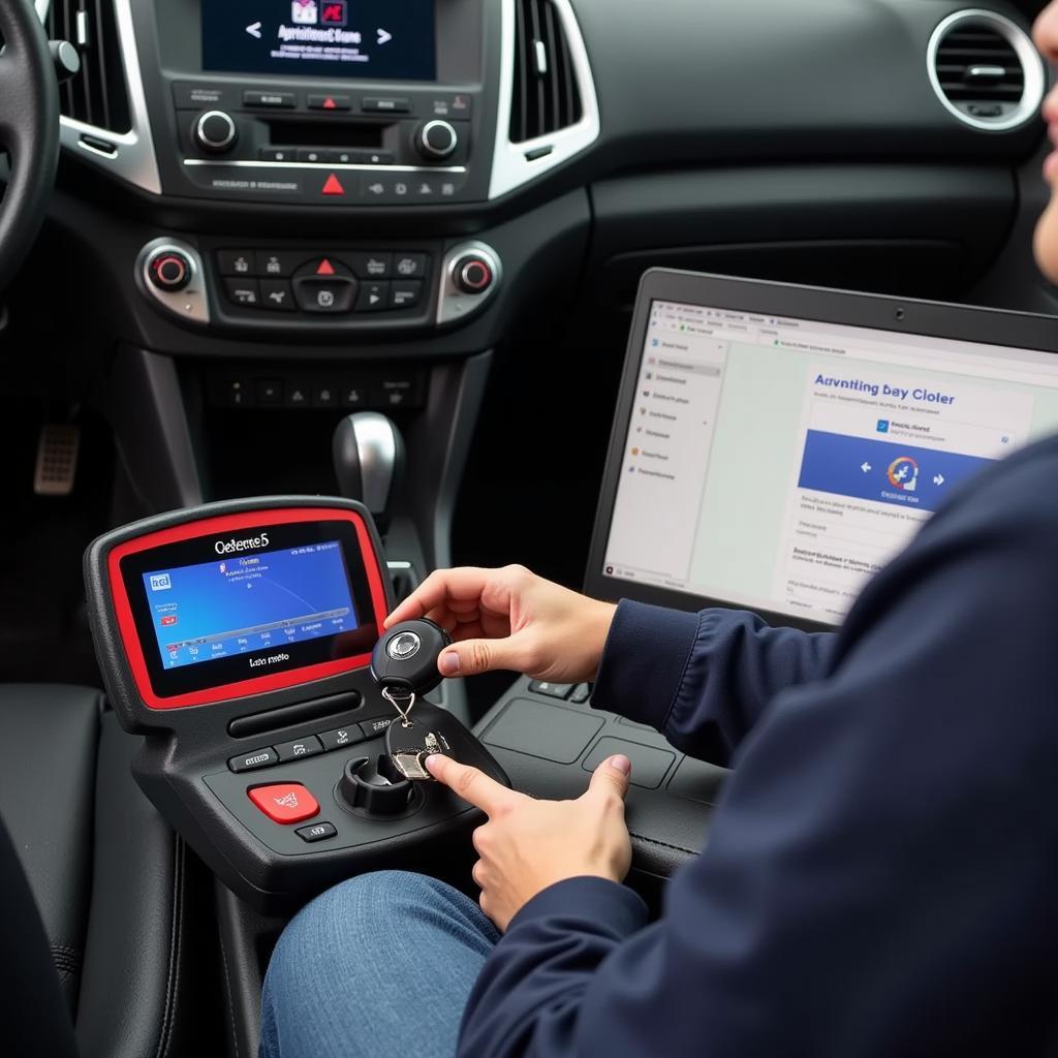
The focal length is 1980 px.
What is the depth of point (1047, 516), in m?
0.80
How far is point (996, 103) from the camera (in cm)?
197.4
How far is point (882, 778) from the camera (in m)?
0.81
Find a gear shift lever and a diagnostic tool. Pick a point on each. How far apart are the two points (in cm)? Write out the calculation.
Gear shift lever: pixel (369, 463), depth ≈ 161.8 cm
Diagnostic tool: pixel (266, 691), depth ≈ 133.9 cm
Difference in the image plane ≈ 17.1 cm
Depth difference = 161.8 - 133.9 = 27.9 cm
Total distance = √(difference in the image plane² + depth difference²) = √(17.1² + 27.9²) = 32.7 cm
